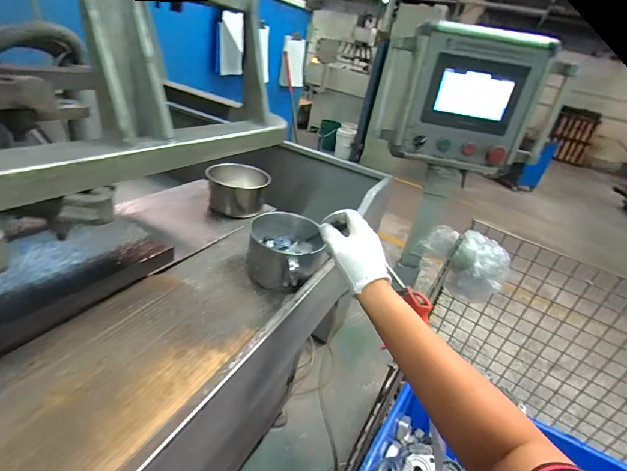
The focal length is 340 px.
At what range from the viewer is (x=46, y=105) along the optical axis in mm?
509

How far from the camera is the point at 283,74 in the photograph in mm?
2232

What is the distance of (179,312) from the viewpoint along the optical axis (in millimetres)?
455

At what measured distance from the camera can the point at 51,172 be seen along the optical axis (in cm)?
28.3

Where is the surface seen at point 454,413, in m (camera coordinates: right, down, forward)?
(0.151, 0.190, 0.362)

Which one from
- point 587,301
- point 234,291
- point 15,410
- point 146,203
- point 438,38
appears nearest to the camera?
point 15,410

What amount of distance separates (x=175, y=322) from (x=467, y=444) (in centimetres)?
36.7

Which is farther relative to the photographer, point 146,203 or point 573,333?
point 573,333

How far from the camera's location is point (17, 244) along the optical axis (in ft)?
1.58

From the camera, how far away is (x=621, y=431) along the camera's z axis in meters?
1.18

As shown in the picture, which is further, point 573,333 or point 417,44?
point 573,333

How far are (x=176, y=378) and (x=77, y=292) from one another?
18.1 cm

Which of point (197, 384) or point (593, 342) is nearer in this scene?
point (197, 384)

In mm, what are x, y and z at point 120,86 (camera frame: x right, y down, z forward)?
(-190, -146, 333)

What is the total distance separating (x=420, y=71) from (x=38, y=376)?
2.716 feet

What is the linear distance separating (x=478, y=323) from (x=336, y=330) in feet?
1.94

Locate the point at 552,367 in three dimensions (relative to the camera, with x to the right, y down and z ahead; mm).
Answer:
(844, 468, 1197)

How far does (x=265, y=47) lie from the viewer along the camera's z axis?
1978mm

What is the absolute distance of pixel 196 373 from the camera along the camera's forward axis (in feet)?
1.30

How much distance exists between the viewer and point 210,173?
78.5 centimetres

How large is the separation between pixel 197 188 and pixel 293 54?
5.529ft

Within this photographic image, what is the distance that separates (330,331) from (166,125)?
1.30 m

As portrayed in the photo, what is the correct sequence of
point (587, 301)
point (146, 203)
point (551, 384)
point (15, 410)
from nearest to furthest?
1. point (15, 410)
2. point (146, 203)
3. point (587, 301)
4. point (551, 384)
